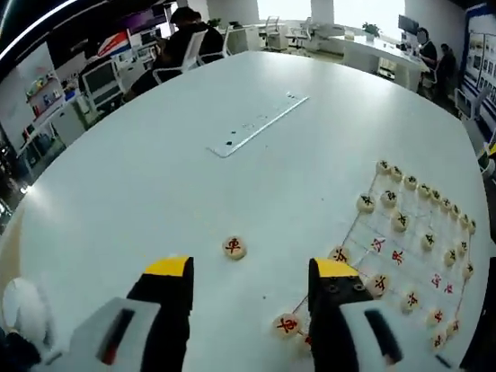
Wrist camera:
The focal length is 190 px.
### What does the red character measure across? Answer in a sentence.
In reality, the red character is 25 millimeters wide.

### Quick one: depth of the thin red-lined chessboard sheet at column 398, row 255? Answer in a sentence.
The estimated depth of the thin red-lined chessboard sheet from the camera is 165 millimeters.

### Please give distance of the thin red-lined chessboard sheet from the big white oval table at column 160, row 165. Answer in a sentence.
The estimated distance from the big white oval table to the thin red-lined chessboard sheet is 412 millimeters.

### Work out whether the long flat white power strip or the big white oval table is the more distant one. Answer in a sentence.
Of the two, the long flat white power strip and the big white oval table, the farther is the long flat white power strip.

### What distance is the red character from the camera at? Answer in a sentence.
The distance from the camera to the red character comes out to 205 millimeters.

